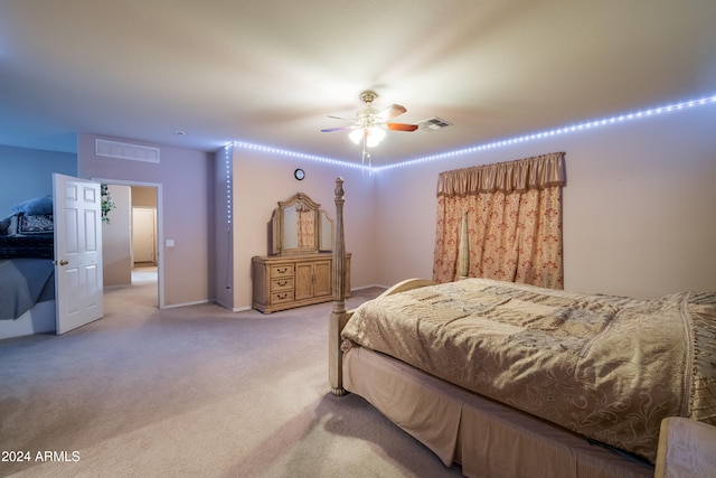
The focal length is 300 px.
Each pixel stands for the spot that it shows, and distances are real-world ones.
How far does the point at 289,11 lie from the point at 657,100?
3433mm

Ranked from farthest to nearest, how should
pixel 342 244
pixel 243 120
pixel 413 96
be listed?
pixel 243 120, pixel 413 96, pixel 342 244

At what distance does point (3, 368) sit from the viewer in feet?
8.64

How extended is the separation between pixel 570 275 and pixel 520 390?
305 cm

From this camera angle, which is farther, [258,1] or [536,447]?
[258,1]

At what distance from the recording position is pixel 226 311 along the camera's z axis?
4426mm

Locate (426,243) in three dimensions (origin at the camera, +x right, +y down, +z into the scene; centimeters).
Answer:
(124, 8, 534)

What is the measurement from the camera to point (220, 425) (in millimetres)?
1938

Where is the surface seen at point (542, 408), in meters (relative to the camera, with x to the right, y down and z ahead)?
(0.81, 0.74, 1.31)

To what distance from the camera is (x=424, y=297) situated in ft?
7.43

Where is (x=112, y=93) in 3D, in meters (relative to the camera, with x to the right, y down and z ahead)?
(-2.25, -1.33, 2.72)

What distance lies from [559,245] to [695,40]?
2.32 metres

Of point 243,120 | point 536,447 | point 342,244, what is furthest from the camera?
point 243,120

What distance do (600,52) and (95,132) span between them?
5422 mm

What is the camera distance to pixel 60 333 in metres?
3.46

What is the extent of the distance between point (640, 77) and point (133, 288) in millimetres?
8154

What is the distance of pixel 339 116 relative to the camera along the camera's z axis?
3.29 m

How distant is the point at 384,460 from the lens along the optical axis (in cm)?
167

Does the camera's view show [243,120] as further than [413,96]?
Yes

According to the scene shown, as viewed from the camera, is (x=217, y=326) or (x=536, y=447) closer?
(x=536, y=447)

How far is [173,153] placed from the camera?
460cm

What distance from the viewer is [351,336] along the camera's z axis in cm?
217

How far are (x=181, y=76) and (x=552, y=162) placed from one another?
13.7ft
